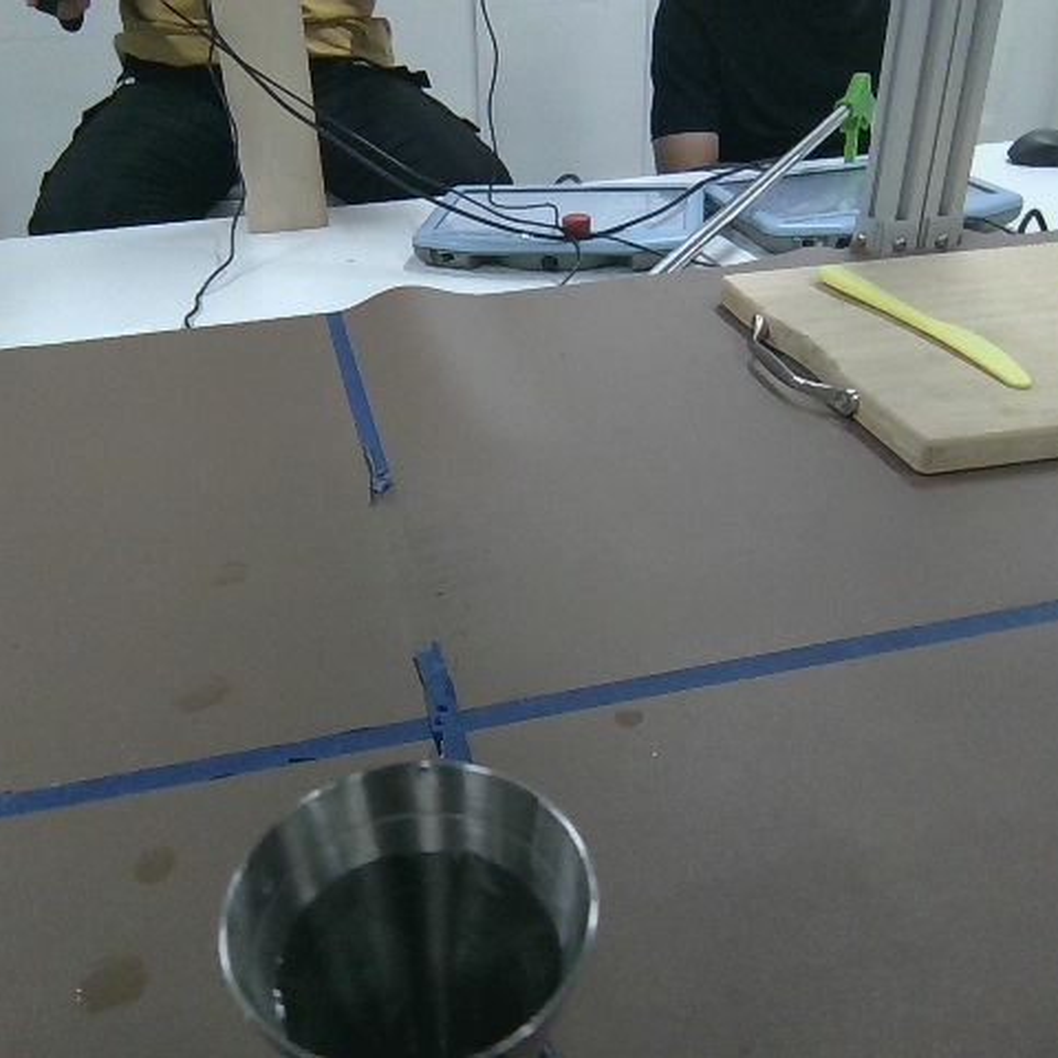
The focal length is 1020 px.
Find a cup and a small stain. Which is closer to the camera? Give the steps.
Cup: at (411, 915), depth ≈ 15.2 cm
Small stain: at (117, 979), depth ≈ 25.5 cm
Comparison: 15.2 < 25.5
Closer to the camera: cup
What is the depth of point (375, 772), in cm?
14.9
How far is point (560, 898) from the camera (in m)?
0.143
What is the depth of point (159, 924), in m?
0.268
